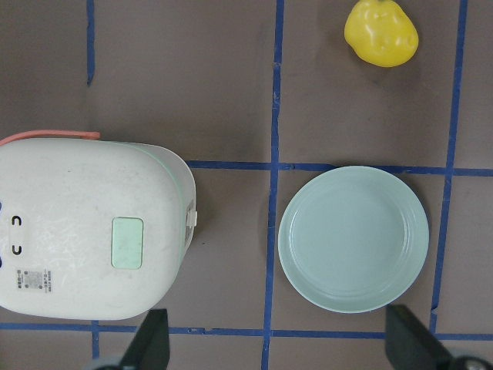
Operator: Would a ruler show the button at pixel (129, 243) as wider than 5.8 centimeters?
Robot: no
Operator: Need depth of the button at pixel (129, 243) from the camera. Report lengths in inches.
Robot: around 11.9 inches
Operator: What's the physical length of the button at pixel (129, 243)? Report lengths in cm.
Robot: around 4.5 centimeters
